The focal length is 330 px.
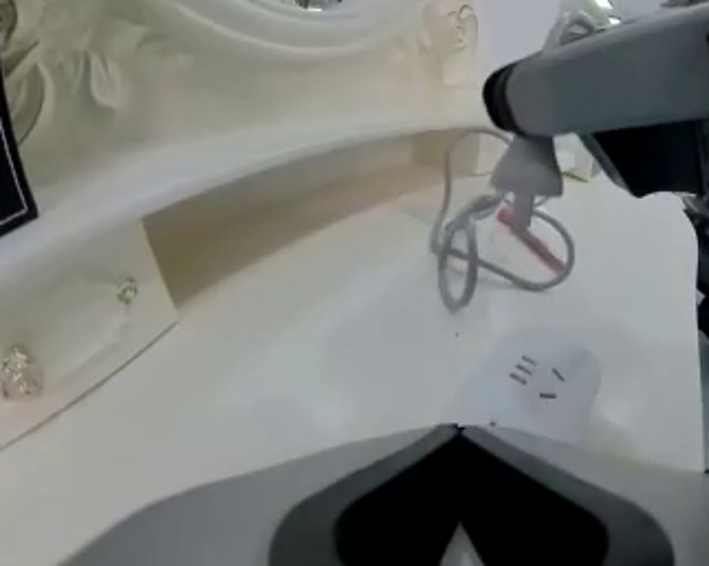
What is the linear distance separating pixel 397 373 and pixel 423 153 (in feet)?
1.25

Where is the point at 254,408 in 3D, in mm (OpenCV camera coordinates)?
(-50, 60, 162)

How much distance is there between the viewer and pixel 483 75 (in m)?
0.51

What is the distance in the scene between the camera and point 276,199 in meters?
0.33

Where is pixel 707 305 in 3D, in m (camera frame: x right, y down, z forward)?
(1.232, 0.102, 0.749)

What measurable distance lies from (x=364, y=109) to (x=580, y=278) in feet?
1.02

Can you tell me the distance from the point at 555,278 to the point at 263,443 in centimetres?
22.0

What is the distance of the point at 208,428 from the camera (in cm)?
15.5

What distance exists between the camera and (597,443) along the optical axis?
12.3 centimetres

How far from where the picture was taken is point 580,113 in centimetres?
7.2

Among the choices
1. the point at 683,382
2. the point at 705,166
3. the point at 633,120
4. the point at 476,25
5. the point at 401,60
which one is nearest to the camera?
the point at 633,120

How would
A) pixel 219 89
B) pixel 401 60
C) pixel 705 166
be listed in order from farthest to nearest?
pixel 401 60 → pixel 219 89 → pixel 705 166

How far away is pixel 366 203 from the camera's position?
0.35m

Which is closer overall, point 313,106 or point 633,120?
point 633,120

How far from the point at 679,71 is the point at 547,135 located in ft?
0.14

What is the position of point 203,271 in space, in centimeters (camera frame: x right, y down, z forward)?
(-11.3, -0.7, 25.5)

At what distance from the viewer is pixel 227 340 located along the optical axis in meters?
0.20

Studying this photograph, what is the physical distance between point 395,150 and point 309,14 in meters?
0.21

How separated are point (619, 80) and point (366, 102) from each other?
1.178ft

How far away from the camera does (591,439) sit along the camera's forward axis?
126 mm

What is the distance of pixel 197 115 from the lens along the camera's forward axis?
26.2 centimetres

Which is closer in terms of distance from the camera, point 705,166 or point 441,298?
point 705,166

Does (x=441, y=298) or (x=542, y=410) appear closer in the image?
(x=542, y=410)
